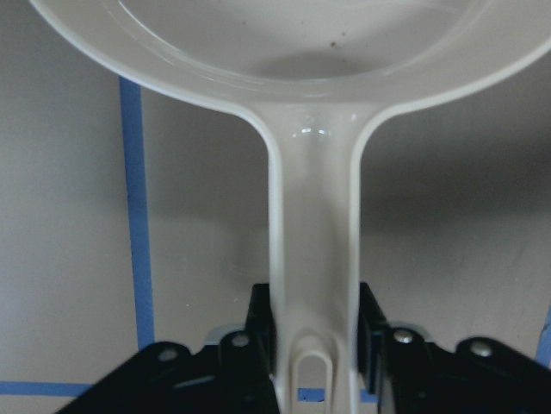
Prompt: I'd like the distance from the camera to the surface at (460,53).
Response: Approximately 0.177 m.

Prompt: What's the depth of the surface at (370,341) in this frame?
Response: Approximately 0.121 m.

Prompt: Of the surface at (403,133) and the surface at (386,342), which lies nearer to the camera?
Response: The closer one is the surface at (386,342).

Prompt: Distance from camera: which is greater, the surface at (287,386) or the surface at (7,141)?
Response: The surface at (7,141), I'd say.

Prompt: The surface at (437,55) is how far from the camera?
Response: About 0.186 m.

